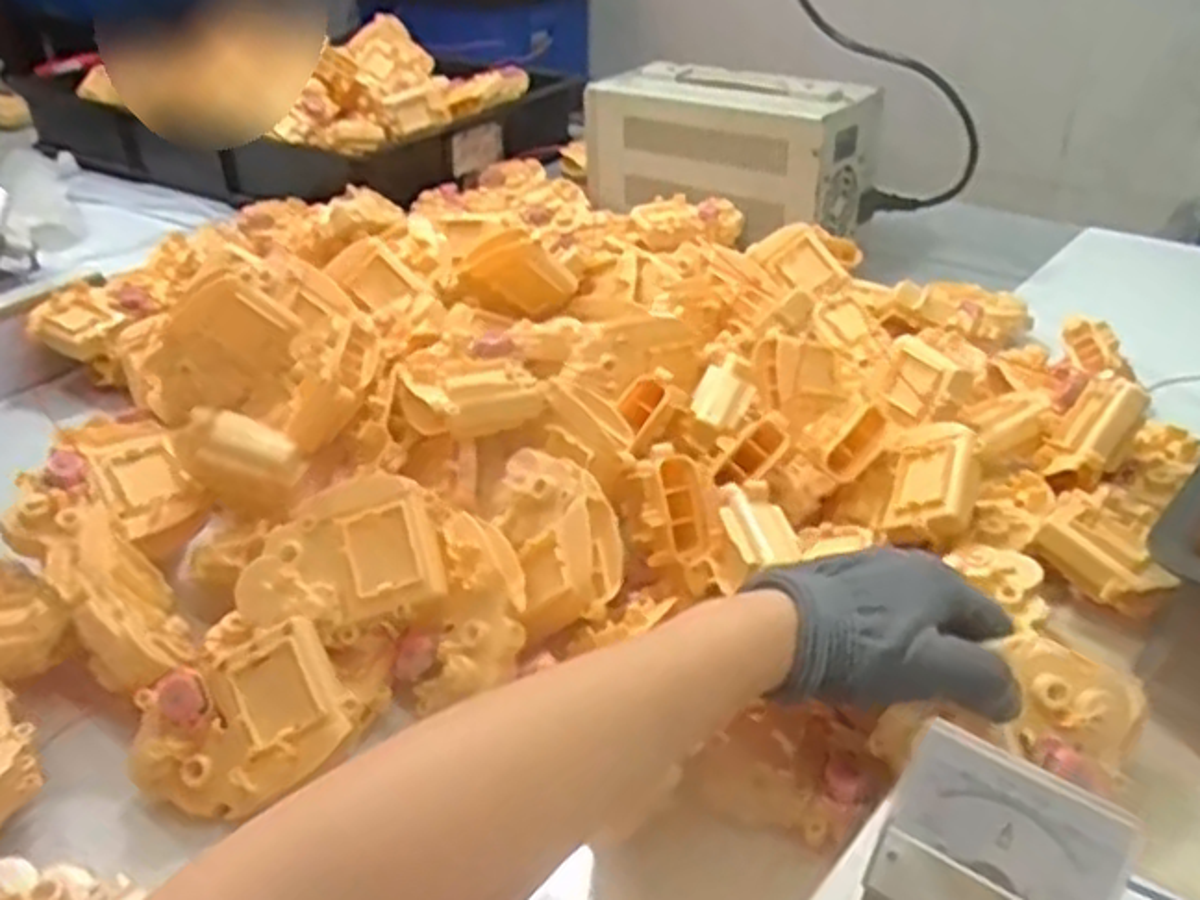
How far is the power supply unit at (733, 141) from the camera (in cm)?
101.7
